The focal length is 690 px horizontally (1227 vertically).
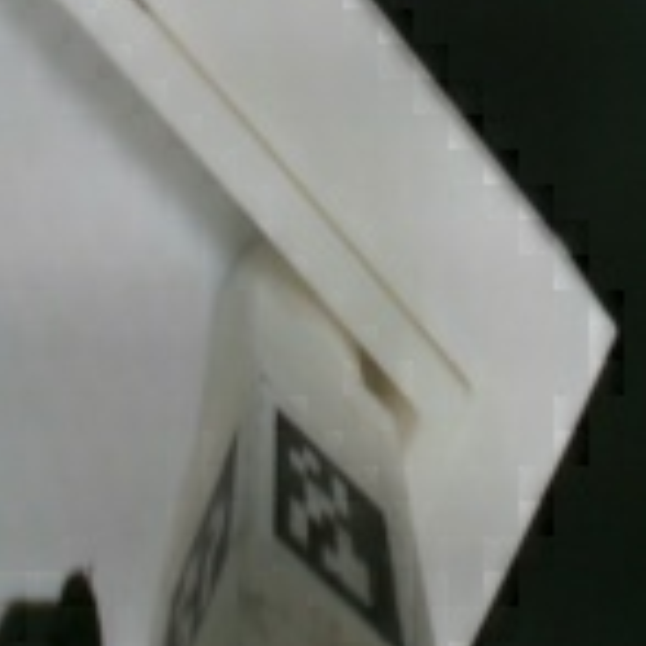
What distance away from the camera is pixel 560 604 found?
0.18 meters

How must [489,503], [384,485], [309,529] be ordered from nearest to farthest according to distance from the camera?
[309,529]
[384,485]
[489,503]

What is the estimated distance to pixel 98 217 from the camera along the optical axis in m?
0.15

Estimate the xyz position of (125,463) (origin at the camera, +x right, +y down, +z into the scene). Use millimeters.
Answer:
(-45, 18, 162)

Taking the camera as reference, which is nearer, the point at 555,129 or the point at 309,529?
the point at 309,529

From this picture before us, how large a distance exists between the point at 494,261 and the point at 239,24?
52mm

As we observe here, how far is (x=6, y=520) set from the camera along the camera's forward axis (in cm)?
16.3

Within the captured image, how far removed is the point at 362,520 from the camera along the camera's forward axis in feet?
0.35

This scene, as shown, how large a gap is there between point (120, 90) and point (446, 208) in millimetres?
68

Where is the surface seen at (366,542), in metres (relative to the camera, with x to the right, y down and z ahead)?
(0.007, 0.018, 0.103)

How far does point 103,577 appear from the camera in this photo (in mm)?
168

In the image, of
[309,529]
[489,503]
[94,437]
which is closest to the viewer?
[309,529]

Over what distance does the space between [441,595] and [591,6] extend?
7.8cm

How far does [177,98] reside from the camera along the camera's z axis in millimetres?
120

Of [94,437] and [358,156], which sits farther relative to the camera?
[94,437]

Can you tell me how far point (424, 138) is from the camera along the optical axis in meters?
0.12

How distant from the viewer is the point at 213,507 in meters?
0.09

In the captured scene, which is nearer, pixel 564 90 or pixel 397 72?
pixel 397 72

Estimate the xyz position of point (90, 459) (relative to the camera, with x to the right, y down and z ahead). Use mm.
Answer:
(-53, 17, 161)

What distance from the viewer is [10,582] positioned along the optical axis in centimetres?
16.7

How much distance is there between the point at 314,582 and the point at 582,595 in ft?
0.37

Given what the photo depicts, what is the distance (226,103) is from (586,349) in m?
0.07

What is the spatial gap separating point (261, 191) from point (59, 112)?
1.91 inches
